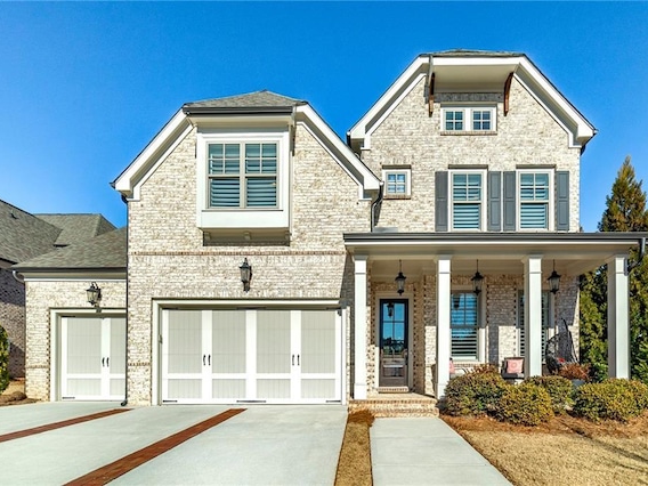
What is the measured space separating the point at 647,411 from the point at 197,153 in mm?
11960

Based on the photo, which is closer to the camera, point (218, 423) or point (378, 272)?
point (218, 423)

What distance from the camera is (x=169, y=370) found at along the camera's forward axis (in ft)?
36.0

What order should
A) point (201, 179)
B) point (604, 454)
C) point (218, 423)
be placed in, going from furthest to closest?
point (201, 179) → point (218, 423) → point (604, 454)

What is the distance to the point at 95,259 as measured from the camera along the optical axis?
12.2 metres

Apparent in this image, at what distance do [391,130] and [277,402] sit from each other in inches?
322

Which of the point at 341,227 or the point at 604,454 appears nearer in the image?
the point at 604,454

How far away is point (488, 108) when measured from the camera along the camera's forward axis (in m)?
12.4

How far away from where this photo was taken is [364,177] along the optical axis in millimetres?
10781

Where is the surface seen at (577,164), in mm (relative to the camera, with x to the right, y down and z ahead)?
(7318, -2253, 11995)

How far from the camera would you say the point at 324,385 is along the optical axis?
10.7m

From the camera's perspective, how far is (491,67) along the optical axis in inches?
461

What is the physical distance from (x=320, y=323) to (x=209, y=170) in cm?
476

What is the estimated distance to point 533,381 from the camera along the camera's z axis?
30.3 ft

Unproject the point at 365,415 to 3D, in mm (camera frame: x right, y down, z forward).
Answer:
(879, 3626, 8903)

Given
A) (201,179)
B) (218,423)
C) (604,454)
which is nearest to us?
(604,454)

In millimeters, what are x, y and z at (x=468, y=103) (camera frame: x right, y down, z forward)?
(4260, -4121, 12393)

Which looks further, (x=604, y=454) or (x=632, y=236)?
(x=632, y=236)

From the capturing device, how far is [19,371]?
1543 cm

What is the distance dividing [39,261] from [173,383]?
5212mm

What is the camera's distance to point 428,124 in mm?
12446

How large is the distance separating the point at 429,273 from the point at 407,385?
3.31 meters

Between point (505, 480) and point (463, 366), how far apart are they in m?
6.71
